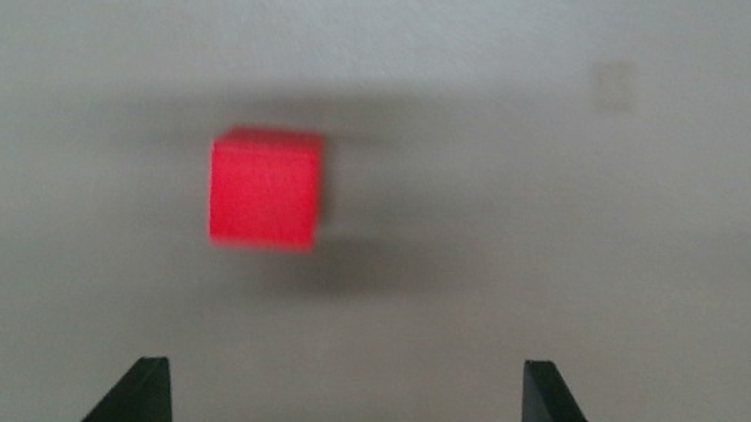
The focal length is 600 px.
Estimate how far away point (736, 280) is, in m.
0.353
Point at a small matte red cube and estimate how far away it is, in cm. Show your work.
Location: (263, 167)
Edges: (259, 244), (269, 129)
Span in pixels = √((269 - 259)² + (244 - 129)²) = 115 px
Actual span ≈ 5.9 cm
Distance from the camera = focal length · actual span / span in pixels = 600 · 5.9 / 115 = 30.8 cm
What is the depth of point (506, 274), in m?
0.346
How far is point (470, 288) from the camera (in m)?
0.347
